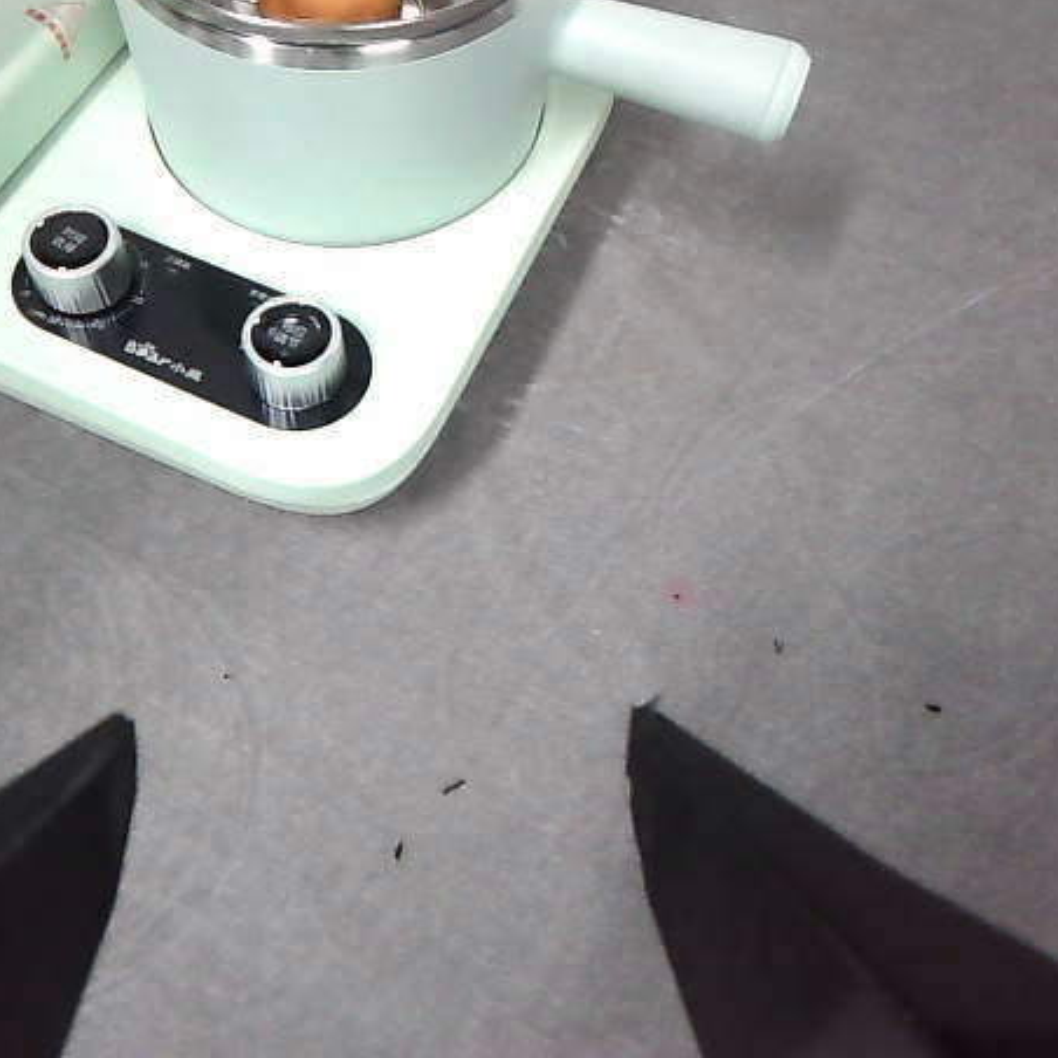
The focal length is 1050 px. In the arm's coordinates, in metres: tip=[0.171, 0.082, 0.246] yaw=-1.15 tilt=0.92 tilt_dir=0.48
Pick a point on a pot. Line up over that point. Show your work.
Pot: pixel (342, 141)
Going straight down, the gripper lands at: (425, 989)
Gap right in the image ≈ -0.021 m
Gap up in the image ≈ 0.233 m
Image right, in the arm's axes = (cos(yaw), sin(yaw)) = (cos(-1.15), sin(-1.15)) = (0.408, -0.913)
Image up, in the arm's axes = (-sin(yaw), cos(yaw)) = (0.913, 0.408)
Move = gap right * image right + gap up * image up = -0.021 * (0.408, -0.913) + 0.233 * (0.913, 0.408) = (0.204, 0.114) m
New position = tip + move = (0.171, 0.082) + (0.204, 0.114) = (0.375, 0.196) m
Distance to move = sqrt(0.204^2 + 0.114^2) = 0.234 m
Lined up already (within 0.02 m)? 0.234 >= 0.02, so no
